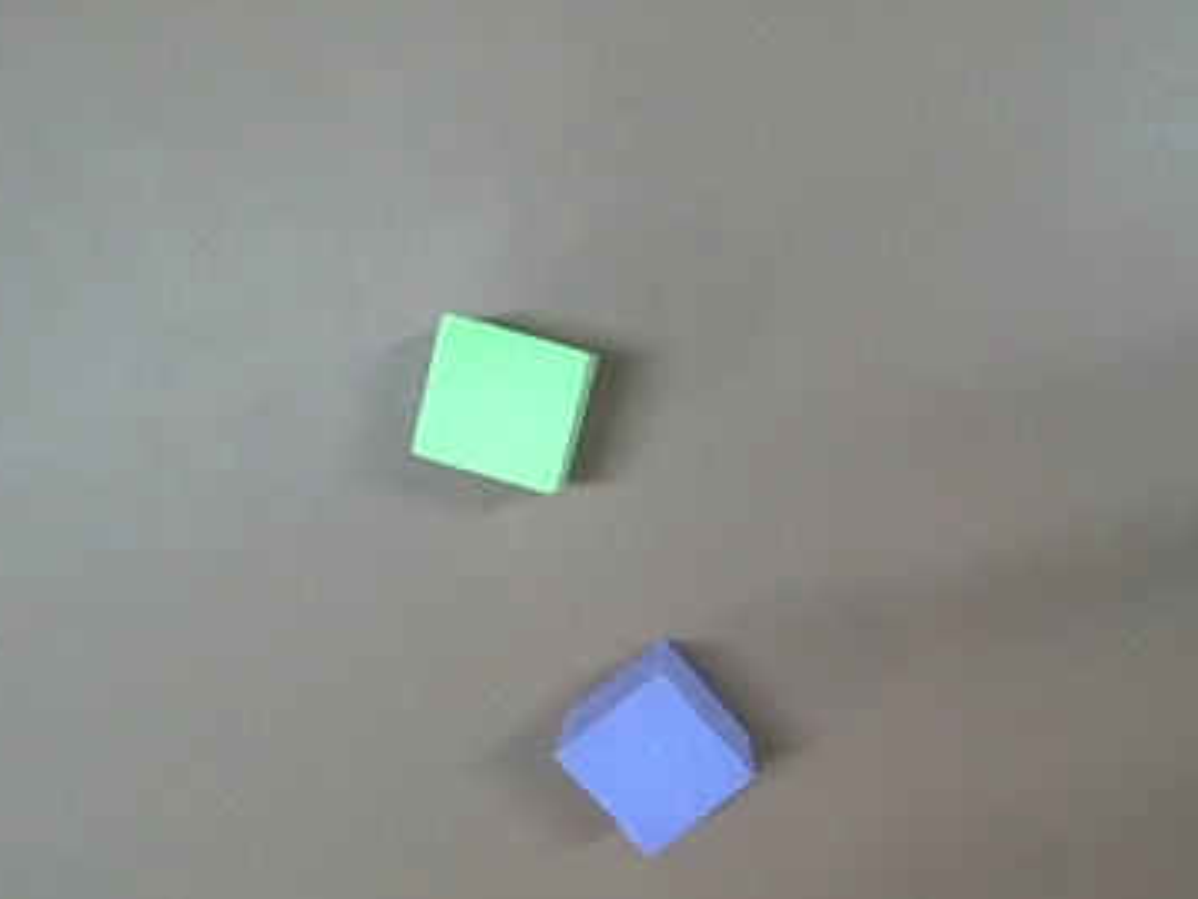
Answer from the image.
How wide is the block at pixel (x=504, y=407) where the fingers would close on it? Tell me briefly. About 6.4cm, judging by the image.
